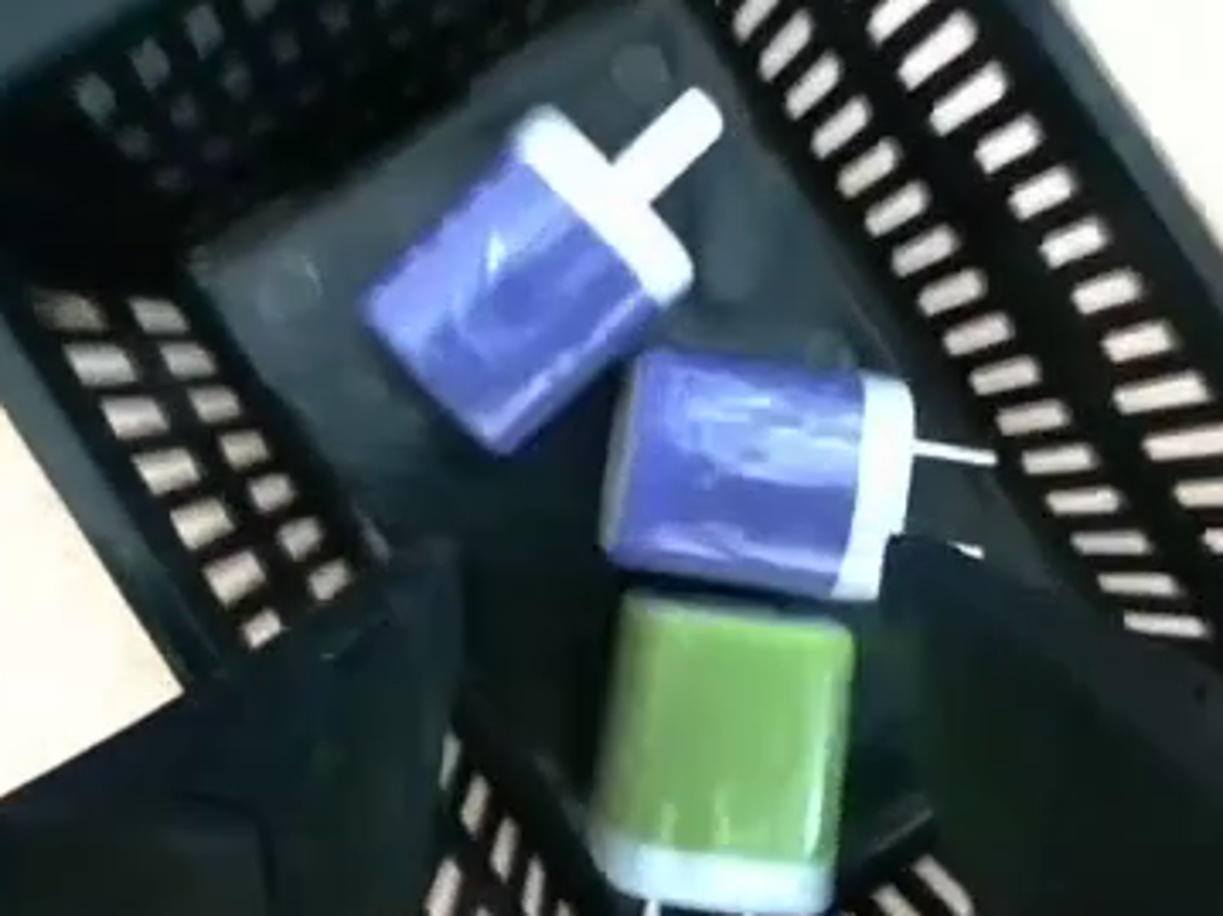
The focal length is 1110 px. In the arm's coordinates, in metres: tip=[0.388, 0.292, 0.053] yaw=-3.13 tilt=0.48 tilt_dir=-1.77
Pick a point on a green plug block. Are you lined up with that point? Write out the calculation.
Green plug block: at (723, 744)
Spot straight below the gripper: (631, 565)
Error right in the image ≈ 0.010 m
Error up in the image ≈ -0.020 m
Image right, in the arm's axes = (cos(yaw), sin(yaw)) = (cos(-3.13), sin(-3.13)) = (-1.000, -0.012)
Image up, in the arm's axes = (-sin(yaw), cos(yaw)) = (0.012, -1.000)
Move = error right · image right + error up · image up = 0.010 · (-1.000, -0.012) + (-0.020) · (0.012, -1.000) = (-0.010, 0.020) m
New position = tip + move = (0.388, 0.292) + (-0.010, 0.020) = (0.378, 0.312) m
Length of the move = √((-0.010)² + 0.020²) = 0.022 m
Lined up (within 0.02 m)? 0.022 ≥ 0.02, so no
